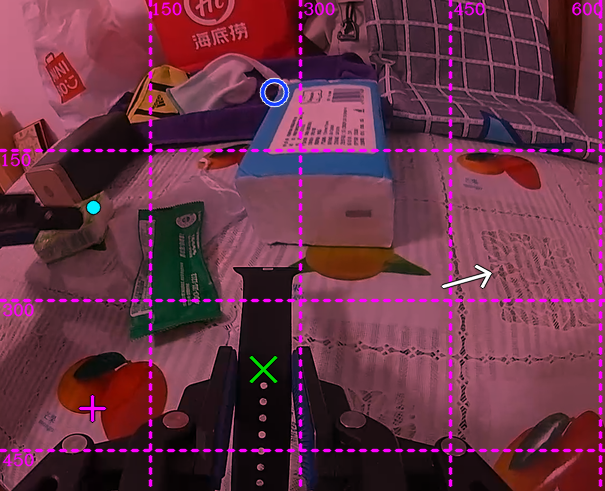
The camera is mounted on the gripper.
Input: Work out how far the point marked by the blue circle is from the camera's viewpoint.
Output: approximately 42.1 cm
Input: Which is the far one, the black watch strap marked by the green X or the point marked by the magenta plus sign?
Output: the point marked by the magenta plus sign
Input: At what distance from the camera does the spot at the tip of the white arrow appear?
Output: approximately 18.3 cm
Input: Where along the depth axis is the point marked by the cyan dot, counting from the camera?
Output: approximately 24.8 cm
